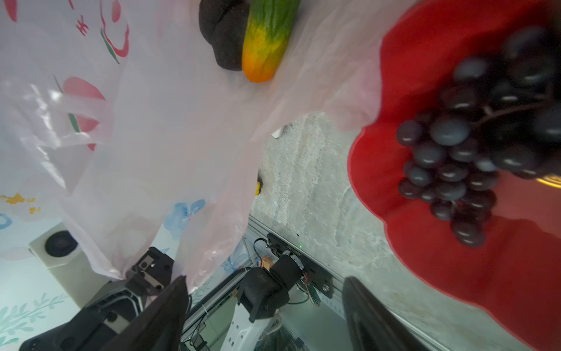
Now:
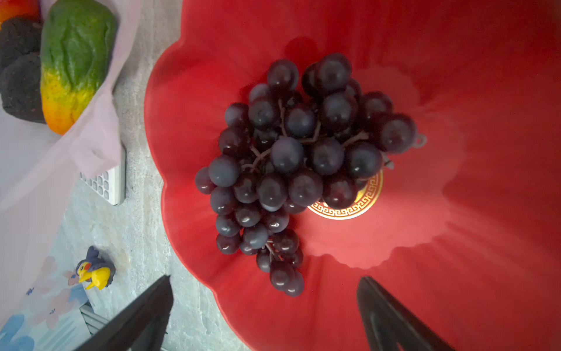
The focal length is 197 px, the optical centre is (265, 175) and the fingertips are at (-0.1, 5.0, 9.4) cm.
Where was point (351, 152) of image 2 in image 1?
out of view
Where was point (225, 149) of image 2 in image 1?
[459, 107]
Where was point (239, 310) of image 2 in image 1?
[405, 242]
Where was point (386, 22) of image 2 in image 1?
out of view
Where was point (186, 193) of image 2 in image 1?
[376, 141]
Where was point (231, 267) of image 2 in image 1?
[403, 208]
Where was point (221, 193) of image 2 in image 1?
[436, 149]
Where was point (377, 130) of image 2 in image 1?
out of view
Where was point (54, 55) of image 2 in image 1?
[266, 11]
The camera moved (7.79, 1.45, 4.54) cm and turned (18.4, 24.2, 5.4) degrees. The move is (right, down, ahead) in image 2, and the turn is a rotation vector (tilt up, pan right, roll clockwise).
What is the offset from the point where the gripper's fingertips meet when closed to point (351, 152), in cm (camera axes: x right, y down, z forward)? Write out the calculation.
Same point in image 1: out of view, so can't triangulate
Depth ~ 9.7 cm
Right of the camera = (x - centre x) * depth / focal length = (351 - 265) * 9.7 / 197 = 4.2 cm
Down from the camera = (y - centre y) * depth / focal length = (152 - 175) * 9.7 / 197 = -1.1 cm
From the fingertips = (right, down, depth) - fingertips = (4.2, -1.1, 9.7) - (-0.1, 5.0, 9.4) = (4.3, -6.1, 0.3) cm
Between the fingers? no
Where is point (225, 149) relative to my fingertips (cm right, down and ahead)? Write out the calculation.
Same point in image 1: (459, 107)
Lens distortion: small
Without the rotation = (459, 107) rotated by (-18.4, -24.2, -5.4) degrees = (330, 172)
Shift in x = 330 - 225 = 105 px
Pixels from centre = 330 - 265 = 65 px
Depth = (focal length * move right - pixels from centre * move ahead) / shift = (197 * 7.79 - 65 * 4.54) / 105 = (1534.63 - 295.1) / 105 = 1239.53 / 105 = 11.8 cm
Right of the camera = (x - centre x) * depth / focal length = (225 - 265) * 11.8 / 197 = -2.4 cm
Down from the camera = (y - centre y) * depth / focal length = (149 - 175) * 11.8 / 197 = -1.6 cm
From the fingertips = (right, down, depth) - fingertips = (-2.4, -1.6, 11.8) - (-0.1, 5.0, 9.4) = (-2.3, -6.6, 2.4) cm
Between the fingers? no
